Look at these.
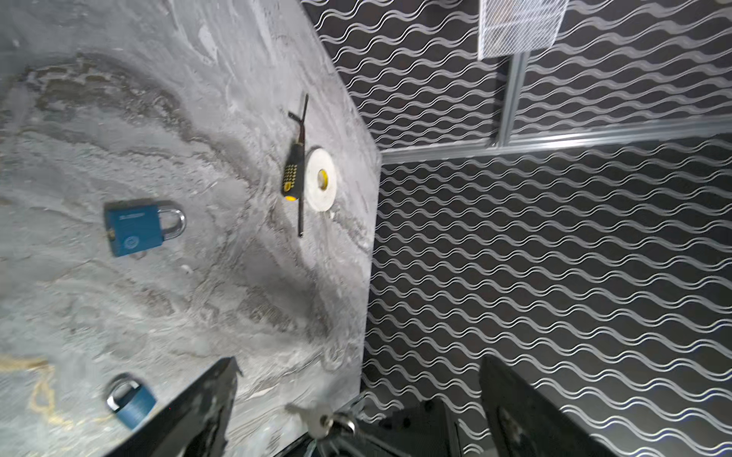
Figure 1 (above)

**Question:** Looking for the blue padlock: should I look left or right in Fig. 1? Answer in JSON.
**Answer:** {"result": "left"}

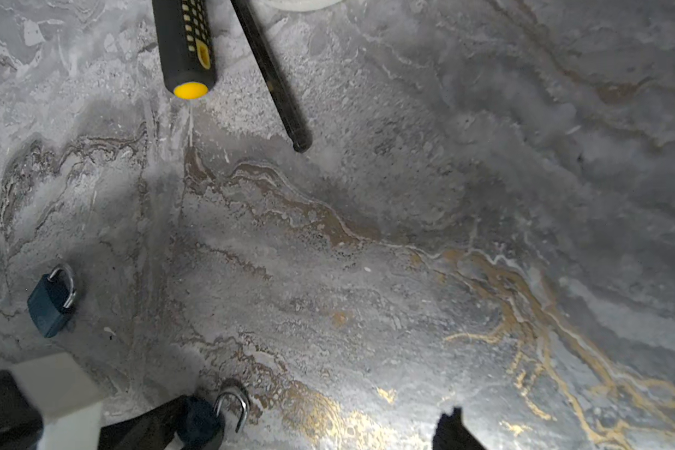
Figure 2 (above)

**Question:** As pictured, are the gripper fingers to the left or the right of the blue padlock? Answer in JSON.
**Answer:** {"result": "right"}

